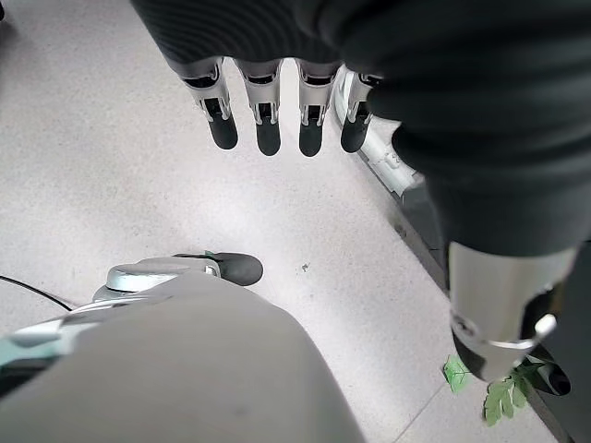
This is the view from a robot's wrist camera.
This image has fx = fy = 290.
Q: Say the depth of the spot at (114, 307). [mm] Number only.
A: 192
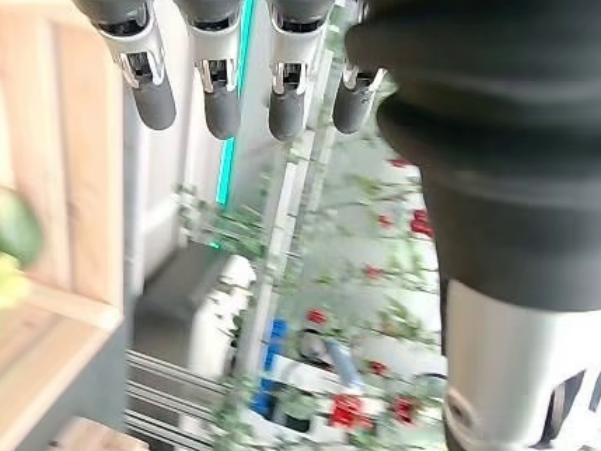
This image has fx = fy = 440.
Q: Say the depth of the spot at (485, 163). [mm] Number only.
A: 73
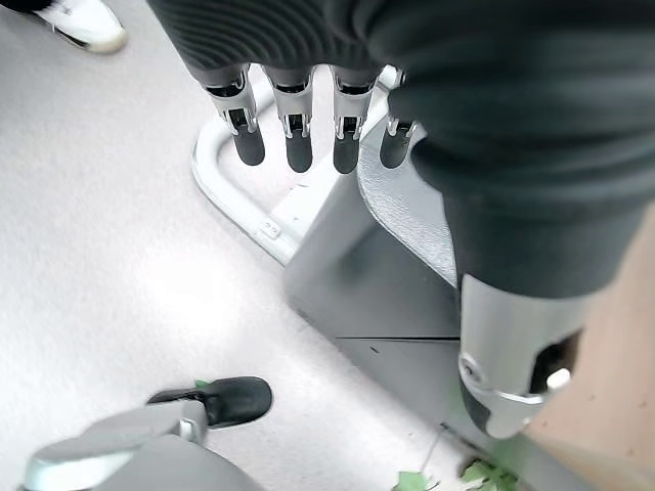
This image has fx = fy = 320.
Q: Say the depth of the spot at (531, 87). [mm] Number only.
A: 55
